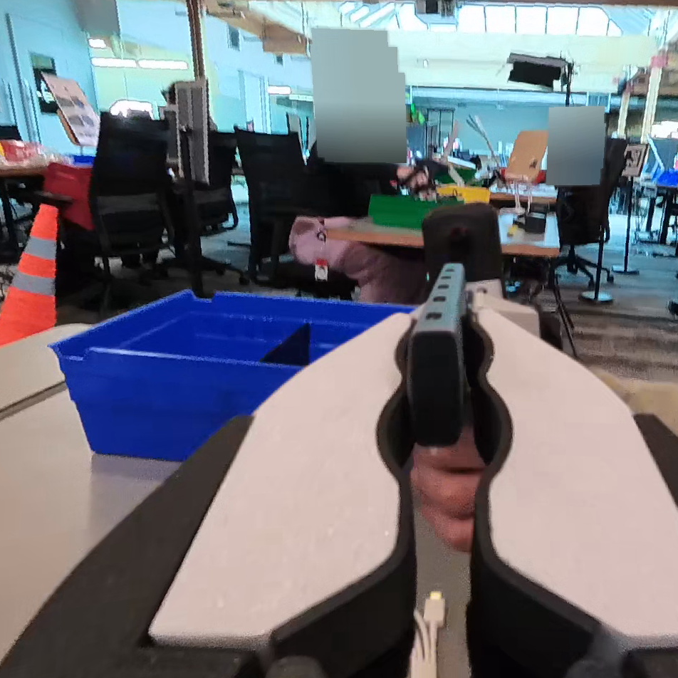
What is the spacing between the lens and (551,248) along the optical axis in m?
1.689

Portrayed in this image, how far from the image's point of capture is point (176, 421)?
1.670 feet

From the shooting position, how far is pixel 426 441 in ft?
0.323

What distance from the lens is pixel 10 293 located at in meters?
2.126

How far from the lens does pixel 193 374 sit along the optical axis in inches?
18.95

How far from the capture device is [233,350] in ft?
2.279

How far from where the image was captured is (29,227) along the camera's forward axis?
516.8 cm

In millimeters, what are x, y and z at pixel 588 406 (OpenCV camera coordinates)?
(42, 12, 89)

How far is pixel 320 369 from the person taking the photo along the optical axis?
0.108 meters

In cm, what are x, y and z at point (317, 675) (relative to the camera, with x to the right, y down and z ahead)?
(-0.2, 3.5, 5.8)

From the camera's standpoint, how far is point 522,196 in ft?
9.001
